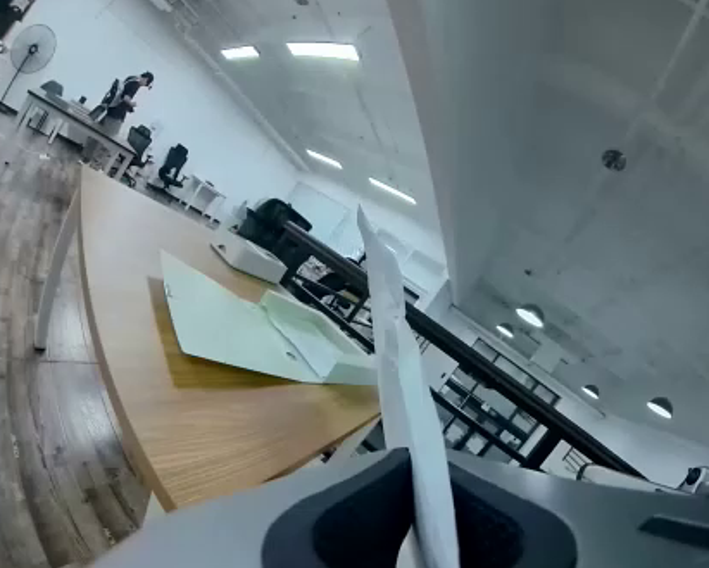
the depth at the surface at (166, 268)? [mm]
485

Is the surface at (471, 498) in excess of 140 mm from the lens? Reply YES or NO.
NO.

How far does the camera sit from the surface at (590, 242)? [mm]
2886

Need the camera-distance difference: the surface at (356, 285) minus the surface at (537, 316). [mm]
-2571

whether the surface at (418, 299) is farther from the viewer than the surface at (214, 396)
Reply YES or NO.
YES.

